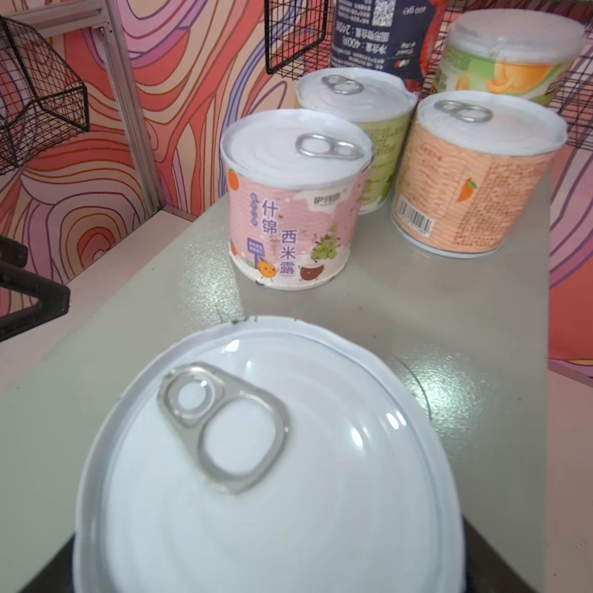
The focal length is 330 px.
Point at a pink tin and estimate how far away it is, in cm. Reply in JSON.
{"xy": [295, 155], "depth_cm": 16.1}
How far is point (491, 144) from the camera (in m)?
0.167
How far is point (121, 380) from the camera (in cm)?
15.0
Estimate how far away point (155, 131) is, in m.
0.750
